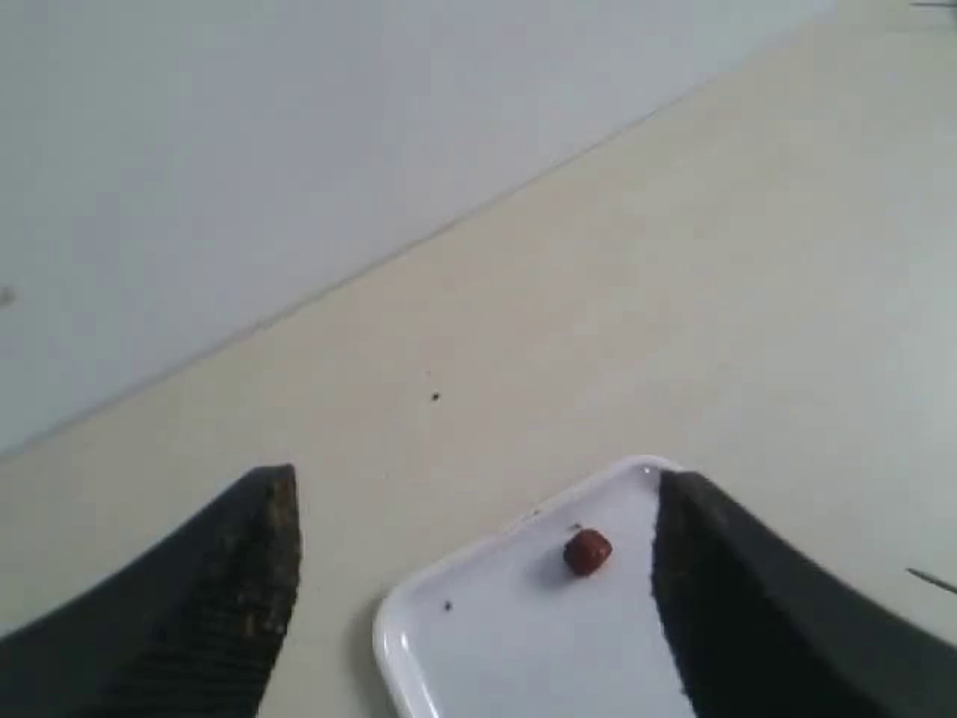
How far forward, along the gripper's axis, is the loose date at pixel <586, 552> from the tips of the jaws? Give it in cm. That'd be 21.3cm.
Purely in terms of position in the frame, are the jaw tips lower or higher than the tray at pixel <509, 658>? The jaw tips are higher in the frame.
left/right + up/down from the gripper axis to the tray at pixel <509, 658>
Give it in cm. Go 1.5cm right and 21.4cm down.
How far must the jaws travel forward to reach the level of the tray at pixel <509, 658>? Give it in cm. Looks like 18.8cm.
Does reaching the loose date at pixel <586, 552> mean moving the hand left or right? It's right for the loose date at pixel <586, 552>.
